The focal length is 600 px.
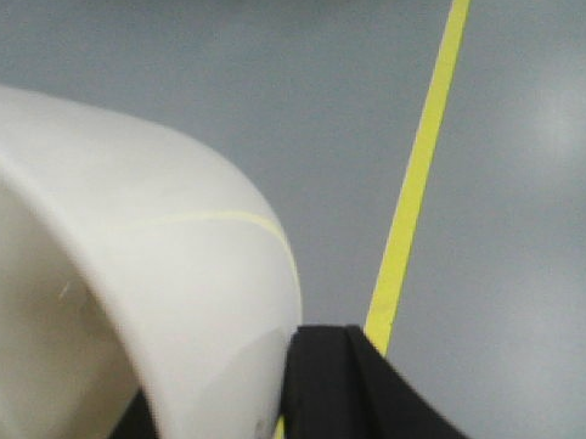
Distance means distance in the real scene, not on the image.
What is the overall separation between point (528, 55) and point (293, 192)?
2.766 feet

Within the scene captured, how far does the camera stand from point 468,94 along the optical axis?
1.685m

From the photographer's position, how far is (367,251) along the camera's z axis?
1365mm

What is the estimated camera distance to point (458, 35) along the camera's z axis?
188.3 cm

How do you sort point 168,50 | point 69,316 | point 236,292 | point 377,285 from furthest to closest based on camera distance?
point 168,50
point 377,285
point 69,316
point 236,292

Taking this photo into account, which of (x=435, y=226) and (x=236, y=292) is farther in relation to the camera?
(x=435, y=226)

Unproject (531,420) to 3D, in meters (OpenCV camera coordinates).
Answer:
(0.415, 0.350, 1.093)

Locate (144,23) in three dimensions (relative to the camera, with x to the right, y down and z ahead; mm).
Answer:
(-505, -667, 2022)

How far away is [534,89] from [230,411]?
1761 mm

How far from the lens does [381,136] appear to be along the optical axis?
5.280 feet

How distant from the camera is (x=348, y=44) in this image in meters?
1.884

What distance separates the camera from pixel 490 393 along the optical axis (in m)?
1.129

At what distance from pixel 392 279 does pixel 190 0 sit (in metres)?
1.332

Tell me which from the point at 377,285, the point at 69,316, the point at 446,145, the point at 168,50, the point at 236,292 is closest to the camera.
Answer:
the point at 236,292

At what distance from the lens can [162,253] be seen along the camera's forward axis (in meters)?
0.091

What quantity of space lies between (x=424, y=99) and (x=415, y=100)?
2.7 centimetres

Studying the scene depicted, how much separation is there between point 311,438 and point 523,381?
3.792 ft

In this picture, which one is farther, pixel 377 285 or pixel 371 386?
pixel 377 285

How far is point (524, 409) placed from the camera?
3.631 ft

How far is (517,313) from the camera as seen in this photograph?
123.5 centimetres

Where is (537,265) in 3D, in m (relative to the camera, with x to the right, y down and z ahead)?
(0.513, 0.096, 1.307)

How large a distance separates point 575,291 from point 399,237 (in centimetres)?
36.3

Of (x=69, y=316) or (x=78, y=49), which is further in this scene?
(x=78, y=49)
